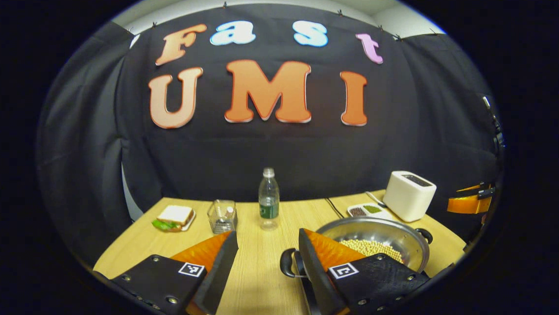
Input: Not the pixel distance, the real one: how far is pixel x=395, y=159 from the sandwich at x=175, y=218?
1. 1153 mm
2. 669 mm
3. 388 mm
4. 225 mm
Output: 1
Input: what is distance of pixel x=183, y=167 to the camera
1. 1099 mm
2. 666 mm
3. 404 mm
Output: 2
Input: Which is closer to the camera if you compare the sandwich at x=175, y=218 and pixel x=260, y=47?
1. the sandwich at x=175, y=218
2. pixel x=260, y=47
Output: 1
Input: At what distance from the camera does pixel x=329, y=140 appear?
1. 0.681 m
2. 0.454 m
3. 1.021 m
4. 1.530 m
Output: 1
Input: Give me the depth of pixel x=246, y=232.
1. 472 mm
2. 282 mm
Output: 1
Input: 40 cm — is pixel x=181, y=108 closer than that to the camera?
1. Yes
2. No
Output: 2
